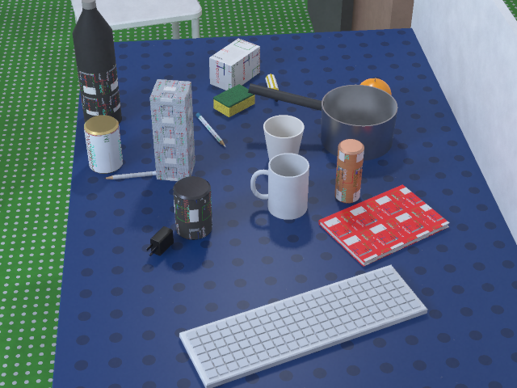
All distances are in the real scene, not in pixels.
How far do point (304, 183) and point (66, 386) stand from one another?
621mm

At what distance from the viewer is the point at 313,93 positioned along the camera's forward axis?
7.404 feet

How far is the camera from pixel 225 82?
2.251m

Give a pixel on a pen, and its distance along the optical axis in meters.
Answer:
(132, 175), 1.982 meters

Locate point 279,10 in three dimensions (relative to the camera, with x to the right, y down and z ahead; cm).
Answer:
(9.9, -85.2, 423.2)

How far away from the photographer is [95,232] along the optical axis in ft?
6.060

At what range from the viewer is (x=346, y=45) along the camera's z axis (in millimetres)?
2442

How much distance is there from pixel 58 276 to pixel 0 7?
1880 mm

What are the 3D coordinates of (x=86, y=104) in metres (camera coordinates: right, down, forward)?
(-0.396, -0.205, 2.098)

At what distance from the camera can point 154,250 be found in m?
1.770

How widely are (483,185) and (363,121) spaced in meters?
0.337

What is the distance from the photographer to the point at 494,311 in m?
1.678

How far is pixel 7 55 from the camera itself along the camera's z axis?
3.901 meters

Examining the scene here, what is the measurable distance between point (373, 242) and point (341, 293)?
6.61 inches

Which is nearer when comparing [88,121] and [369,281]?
[369,281]

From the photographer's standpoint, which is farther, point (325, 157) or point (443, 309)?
point (325, 157)

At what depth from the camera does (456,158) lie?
6.714 ft

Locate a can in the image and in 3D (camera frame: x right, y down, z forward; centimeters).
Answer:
(103,144), at (-33.0, -10.6, 194.6)

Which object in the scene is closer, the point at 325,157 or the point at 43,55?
the point at 325,157
